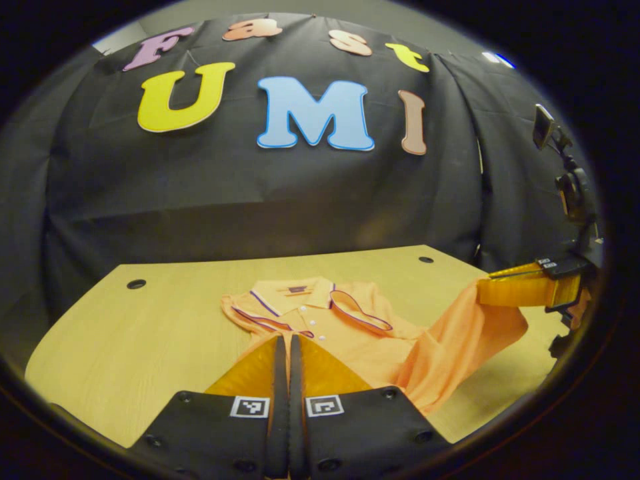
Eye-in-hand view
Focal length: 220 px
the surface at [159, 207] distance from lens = 21.0 in.
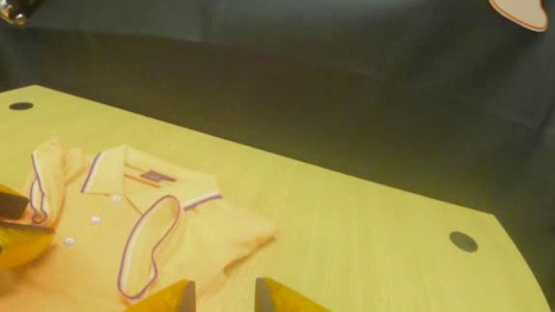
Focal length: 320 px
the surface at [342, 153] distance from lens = 21.0 in.
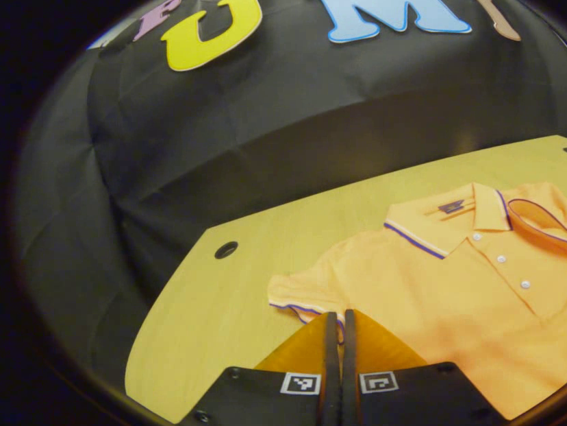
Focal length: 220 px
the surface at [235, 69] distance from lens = 17.2 in.
